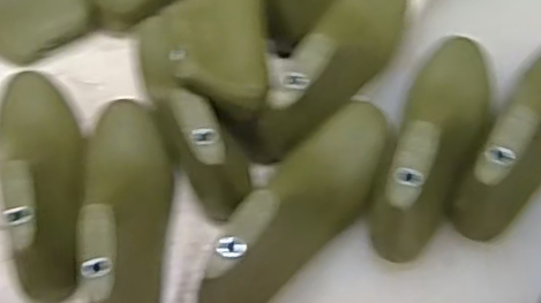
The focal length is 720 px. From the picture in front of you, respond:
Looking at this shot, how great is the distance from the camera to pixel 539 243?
605 millimetres

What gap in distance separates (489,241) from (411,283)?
0.258 feet

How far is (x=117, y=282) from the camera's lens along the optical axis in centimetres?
55.1

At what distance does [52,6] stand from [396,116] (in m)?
0.38

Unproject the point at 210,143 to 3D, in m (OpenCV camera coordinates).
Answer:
(-0.049, -0.006, 0.604)

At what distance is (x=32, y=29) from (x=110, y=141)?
0.18 m

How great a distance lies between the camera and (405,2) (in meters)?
0.75

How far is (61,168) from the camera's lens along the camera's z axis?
25.18 inches

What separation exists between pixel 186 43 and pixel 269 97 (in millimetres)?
86

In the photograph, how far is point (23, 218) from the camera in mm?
574

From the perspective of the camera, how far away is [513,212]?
603 millimetres

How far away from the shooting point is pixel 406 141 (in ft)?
1.91

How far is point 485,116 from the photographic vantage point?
0.68 meters

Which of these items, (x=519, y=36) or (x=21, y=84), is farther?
(x=519, y=36)

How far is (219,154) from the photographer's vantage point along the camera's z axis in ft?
1.97

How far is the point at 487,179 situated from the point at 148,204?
0.28 m

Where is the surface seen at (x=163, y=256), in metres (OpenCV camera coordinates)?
(-0.092, 0.091, 0.623)

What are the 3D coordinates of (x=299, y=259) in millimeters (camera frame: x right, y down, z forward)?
(24, 91, 602)

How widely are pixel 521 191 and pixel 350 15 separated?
0.821ft
